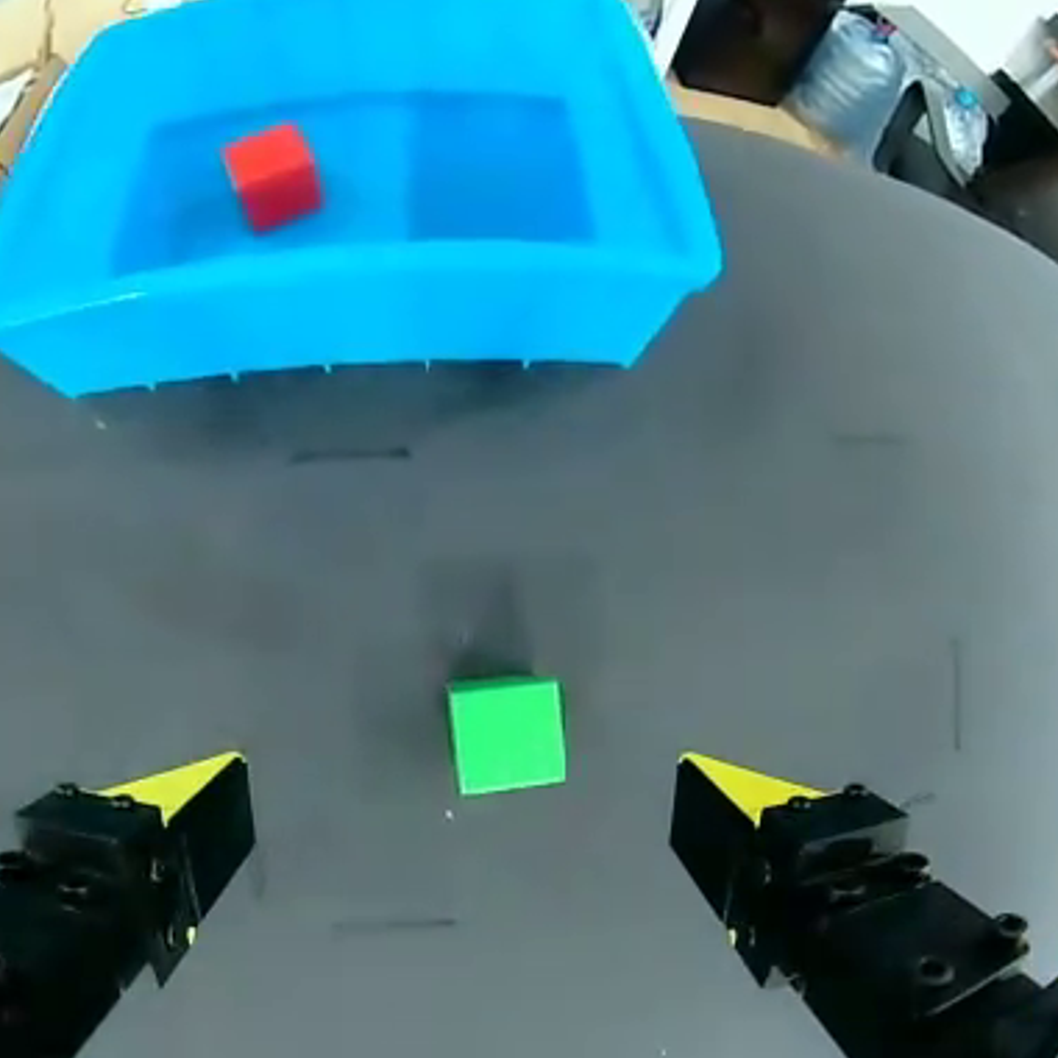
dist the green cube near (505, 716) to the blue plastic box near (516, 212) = 18.3 cm
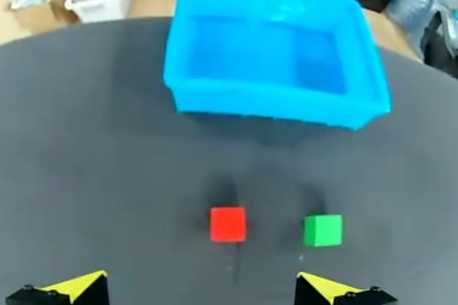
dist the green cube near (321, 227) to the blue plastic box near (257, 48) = 22.7 cm
